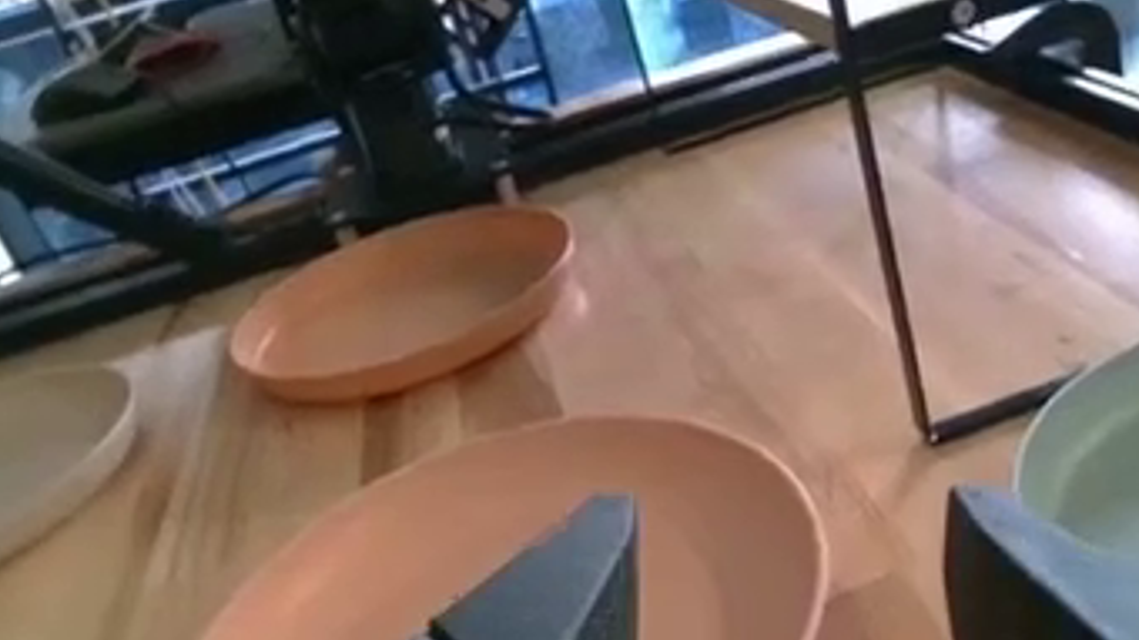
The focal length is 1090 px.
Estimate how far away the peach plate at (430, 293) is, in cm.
55.3
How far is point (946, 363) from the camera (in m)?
0.423
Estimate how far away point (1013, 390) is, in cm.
39.7
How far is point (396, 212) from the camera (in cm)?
69.6
